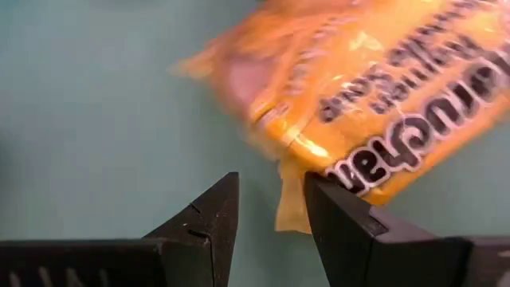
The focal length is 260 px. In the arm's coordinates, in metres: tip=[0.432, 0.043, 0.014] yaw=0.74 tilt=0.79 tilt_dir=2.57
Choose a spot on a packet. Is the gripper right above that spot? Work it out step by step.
Packet: pixel (291, 209)
Spot straight below the gripper: (280, 187)
Error right in the picture ≈ 0.004 m
Error up in the picture ≈ -0.009 m
Picture right, in the arm's axes = (cos(yaw), sin(yaw)) = (cos(0.74), sin(0.74)) = (0.738, 0.674)
Picture up, in the arm's axes = (-sin(yaw), cos(yaw)) = (-0.674, 0.738)
Move = error right × picture right + error up × picture up = 0.004 × (0.738, 0.674) + (-0.009) × (-0.674, 0.738) = (0.009, -0.004) m
Target = tip + move = (0.432, 0.043) + (0.009, -0.004) = (0.441, 0.039) m
Distance to move = √(0.009² + (-0.004)²) = 0.010 m
Lined up (within 0.02 m)? 0.010 < 0.02, so yes
